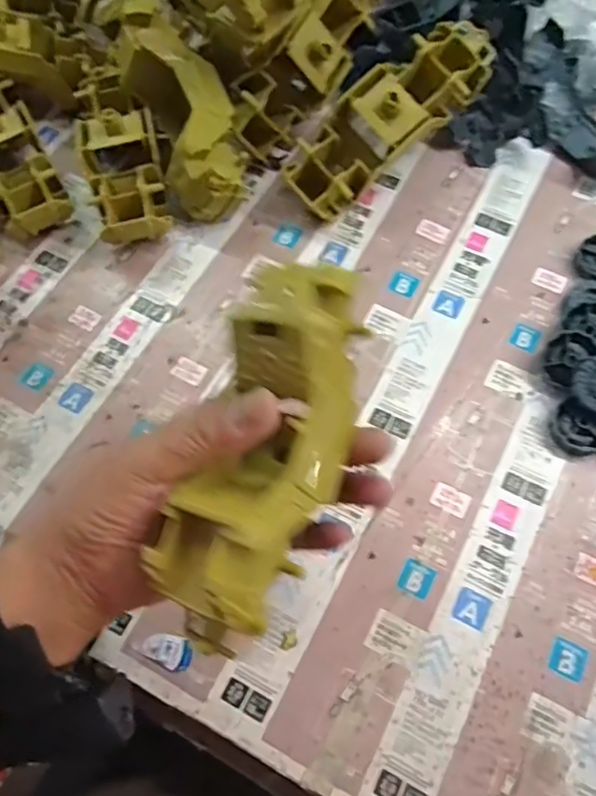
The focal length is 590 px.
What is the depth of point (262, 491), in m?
0.23
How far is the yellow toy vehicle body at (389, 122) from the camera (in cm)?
44.1
